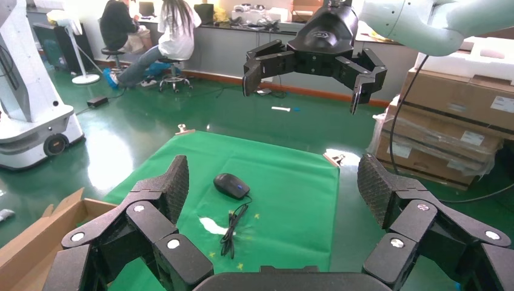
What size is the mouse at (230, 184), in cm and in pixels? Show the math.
Physical size: about 9.8 cm
Edges: (215, 177), (247, 193)
Size in the image = sqrt((247 - 215)^2 + (193 - 177)^2) = 36 px
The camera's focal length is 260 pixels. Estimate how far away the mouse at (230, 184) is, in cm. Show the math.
Distance from the camera = focal length * physical size / size in the image = 260 * 9.8 / 36 = 70.8 cm
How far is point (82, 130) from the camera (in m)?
2.650
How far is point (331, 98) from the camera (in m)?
3.632
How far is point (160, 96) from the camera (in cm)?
349.2
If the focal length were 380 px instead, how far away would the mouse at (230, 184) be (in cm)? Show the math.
Distance from the camera = focal length * physical size / size in the image = 380 * 9.8 / 36 = 103.4 cm
